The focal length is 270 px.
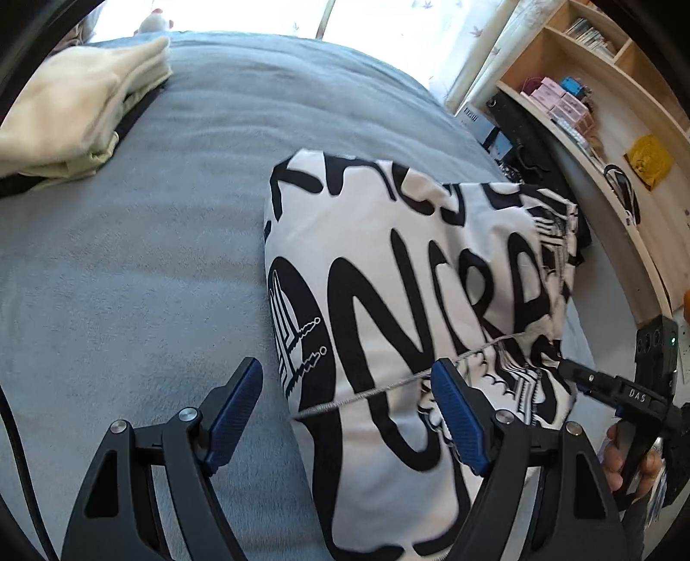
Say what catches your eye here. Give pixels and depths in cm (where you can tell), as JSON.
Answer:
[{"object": "white garment", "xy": [388, 268]}, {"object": "grey-blue bed", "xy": [129, 281], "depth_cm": 15.1}, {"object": "wooden shelf", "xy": [604, 108]}]

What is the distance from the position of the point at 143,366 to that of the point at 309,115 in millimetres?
396

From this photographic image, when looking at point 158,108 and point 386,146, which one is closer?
point 158,108

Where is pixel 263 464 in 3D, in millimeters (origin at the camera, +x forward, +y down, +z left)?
(136, 107, 50)

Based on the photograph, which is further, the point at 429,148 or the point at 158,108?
the point at 429,148

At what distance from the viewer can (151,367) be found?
135 mm

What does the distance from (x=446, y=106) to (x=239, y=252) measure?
1285 millimetres

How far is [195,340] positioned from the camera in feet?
0.513

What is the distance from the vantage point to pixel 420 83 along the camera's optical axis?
79.7 centimetres

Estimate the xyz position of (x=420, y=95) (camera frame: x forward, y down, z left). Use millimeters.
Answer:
(673, -649, -253)

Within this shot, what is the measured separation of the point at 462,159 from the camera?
0.523 meters

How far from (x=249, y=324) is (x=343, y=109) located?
1.391ft

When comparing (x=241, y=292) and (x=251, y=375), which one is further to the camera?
(x=241, y=292)

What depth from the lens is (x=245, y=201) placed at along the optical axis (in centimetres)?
22.9

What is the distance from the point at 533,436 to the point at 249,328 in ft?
0.576

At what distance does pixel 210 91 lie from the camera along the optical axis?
0.950ft

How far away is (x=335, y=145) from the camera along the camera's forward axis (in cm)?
32.7

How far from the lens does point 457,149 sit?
540mm
